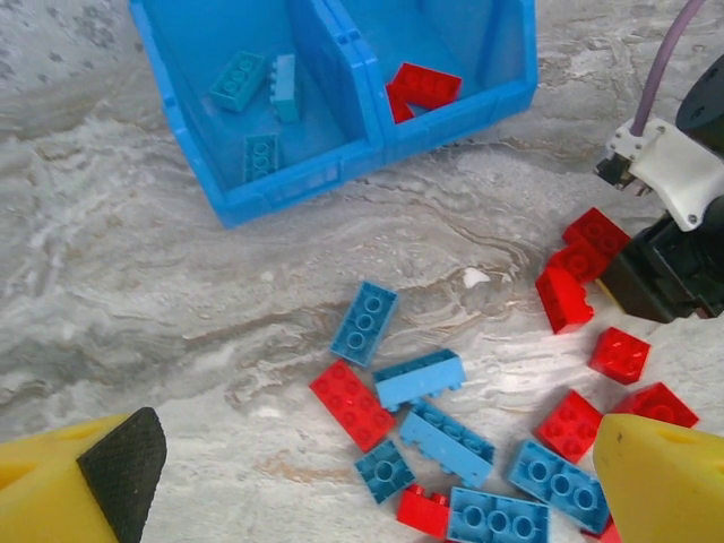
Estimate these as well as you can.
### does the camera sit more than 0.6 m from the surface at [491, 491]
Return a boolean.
False

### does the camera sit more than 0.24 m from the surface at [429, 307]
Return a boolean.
True

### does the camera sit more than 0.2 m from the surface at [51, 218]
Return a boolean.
True

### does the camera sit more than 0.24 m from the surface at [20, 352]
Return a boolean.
True

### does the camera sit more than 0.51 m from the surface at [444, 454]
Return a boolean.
False

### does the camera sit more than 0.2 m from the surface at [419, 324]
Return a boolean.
True

